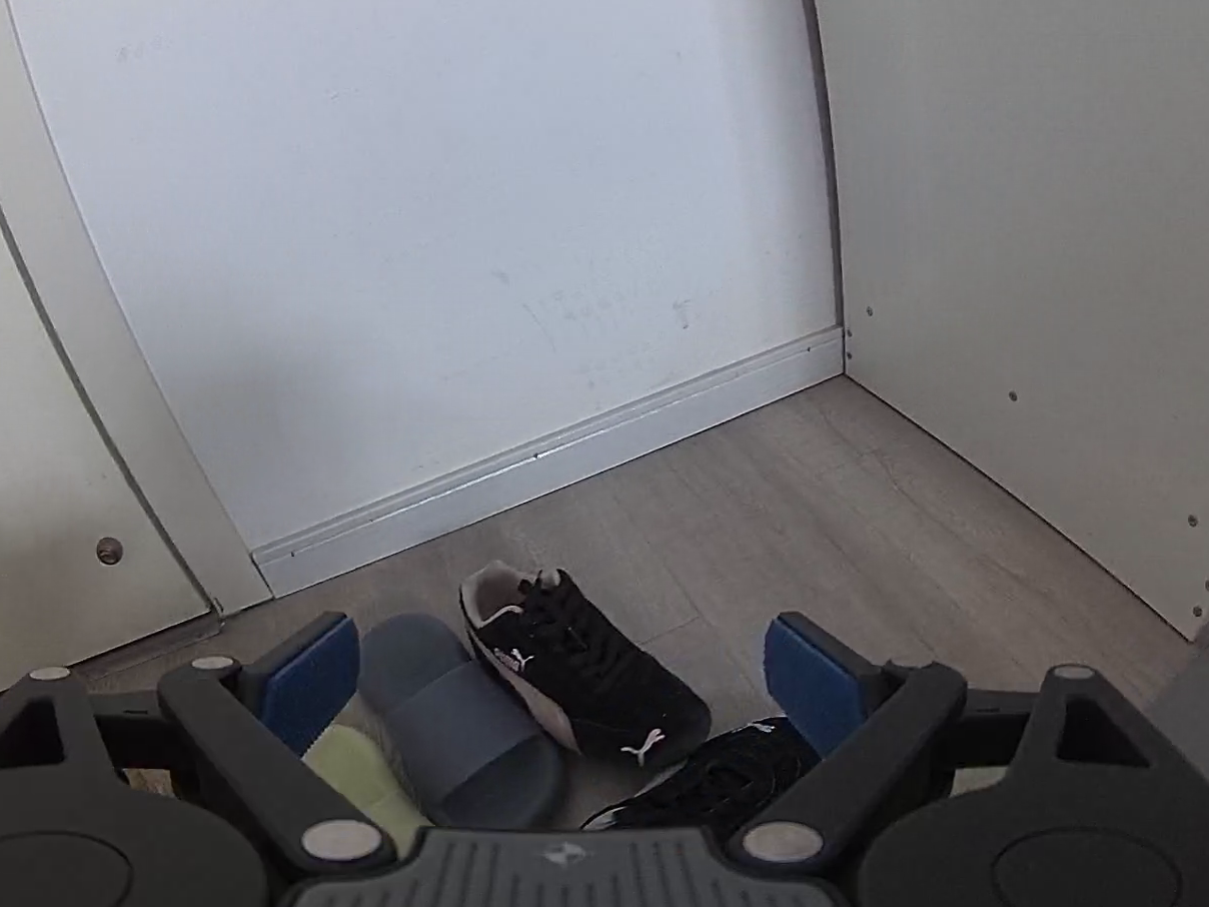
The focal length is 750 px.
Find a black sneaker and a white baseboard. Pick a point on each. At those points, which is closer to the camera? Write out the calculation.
Black sneaker: at (588, 684), depth ≈ 52.2 cm
White baseboard: at (722, 394), depth ≈ 85.9 cm
Compare the depths: 52.2 < 85.9
Closer: black sneaker
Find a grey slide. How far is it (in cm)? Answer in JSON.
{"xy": [476, 761], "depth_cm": 50.2}
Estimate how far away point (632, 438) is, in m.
0.841
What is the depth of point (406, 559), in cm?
77.7
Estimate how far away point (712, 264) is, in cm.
78.2
